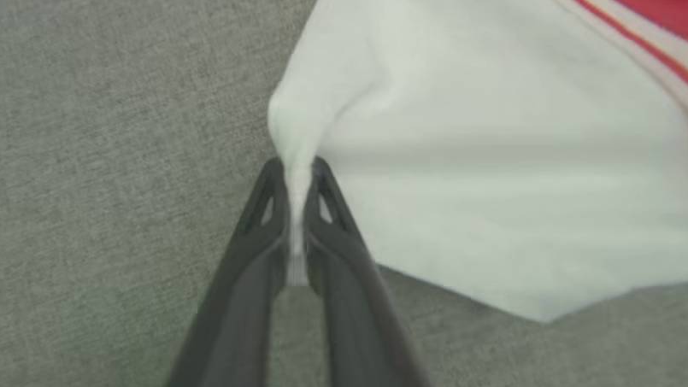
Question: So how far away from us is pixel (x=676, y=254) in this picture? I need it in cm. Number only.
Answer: 12.5

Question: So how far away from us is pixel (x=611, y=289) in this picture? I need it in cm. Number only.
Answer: 12.5

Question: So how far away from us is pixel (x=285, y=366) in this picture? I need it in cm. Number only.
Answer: 11.8

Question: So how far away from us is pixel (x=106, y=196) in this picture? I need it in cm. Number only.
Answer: 11.5

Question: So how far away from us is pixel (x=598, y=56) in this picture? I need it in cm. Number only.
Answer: 12.3

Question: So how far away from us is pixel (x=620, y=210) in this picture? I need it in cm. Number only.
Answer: 12.4

